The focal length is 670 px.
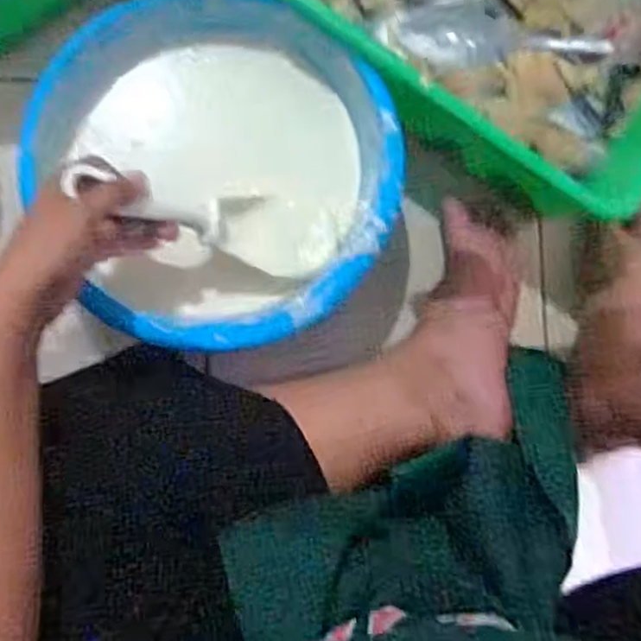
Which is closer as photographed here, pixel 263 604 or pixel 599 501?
pixel 263 604

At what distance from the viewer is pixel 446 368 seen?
56.0cm

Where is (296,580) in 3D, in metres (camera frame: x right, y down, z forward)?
(-0.018, 0.163, 0.445)

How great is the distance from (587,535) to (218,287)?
0.381 metres

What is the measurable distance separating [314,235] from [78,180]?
198 mm

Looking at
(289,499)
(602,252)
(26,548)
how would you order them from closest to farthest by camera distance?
(26,548) < (289,499) < (602,252)

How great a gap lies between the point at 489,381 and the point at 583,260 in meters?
0.159

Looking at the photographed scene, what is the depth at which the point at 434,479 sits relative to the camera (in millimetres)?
519

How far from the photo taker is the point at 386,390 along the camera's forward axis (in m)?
0.558

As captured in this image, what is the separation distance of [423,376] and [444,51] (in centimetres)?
26.5

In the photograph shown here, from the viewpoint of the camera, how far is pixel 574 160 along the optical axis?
61.8cm

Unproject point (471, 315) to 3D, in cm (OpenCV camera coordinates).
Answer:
(12.0, -0.7, 57.5)

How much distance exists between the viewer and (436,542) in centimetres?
48.0

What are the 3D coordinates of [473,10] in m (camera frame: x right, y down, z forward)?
(0.139, -0.288, 0.621)

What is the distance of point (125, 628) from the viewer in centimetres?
38.5

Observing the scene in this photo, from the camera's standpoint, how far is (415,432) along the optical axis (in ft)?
1.773

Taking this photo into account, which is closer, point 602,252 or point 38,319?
point 38,319

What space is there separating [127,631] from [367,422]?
0.235 metres

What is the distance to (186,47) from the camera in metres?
0.542

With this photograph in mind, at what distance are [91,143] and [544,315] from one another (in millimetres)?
428

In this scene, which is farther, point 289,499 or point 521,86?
point 521,86

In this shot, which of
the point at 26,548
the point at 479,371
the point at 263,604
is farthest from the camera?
the point at 479,371

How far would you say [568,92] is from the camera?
62.2 centimetres
